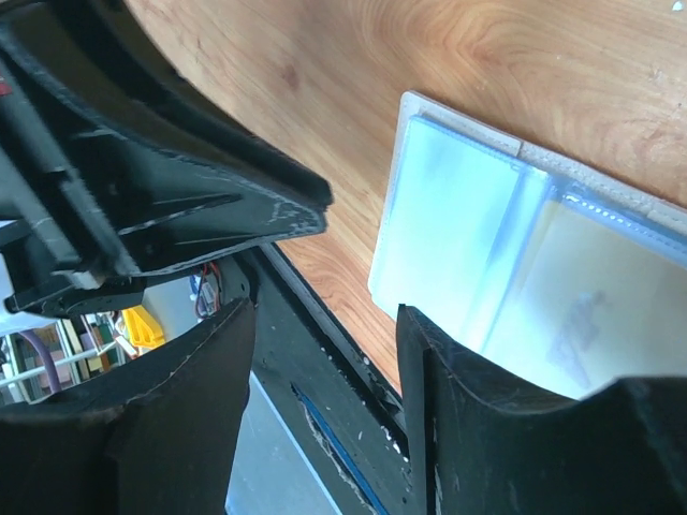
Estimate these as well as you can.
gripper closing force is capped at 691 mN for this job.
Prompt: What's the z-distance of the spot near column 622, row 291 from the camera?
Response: About 13.4 cm.

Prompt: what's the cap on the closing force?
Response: it's capped at 691 mN.

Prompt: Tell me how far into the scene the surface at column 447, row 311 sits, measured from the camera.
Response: About 19.5 cm.

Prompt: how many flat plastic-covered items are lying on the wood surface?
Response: just one

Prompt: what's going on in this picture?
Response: black gripper parts are near the edge of a wood-grain surface with a flat, bluish plastic-covered item on it, and there's some clutter off to the lower left.

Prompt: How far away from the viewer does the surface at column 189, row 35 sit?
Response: About 35.3 cm.

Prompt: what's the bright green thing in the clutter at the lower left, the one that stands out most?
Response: it's bright yellow, not green

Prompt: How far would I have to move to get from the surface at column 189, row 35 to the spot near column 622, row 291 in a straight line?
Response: About 34.8 cm.

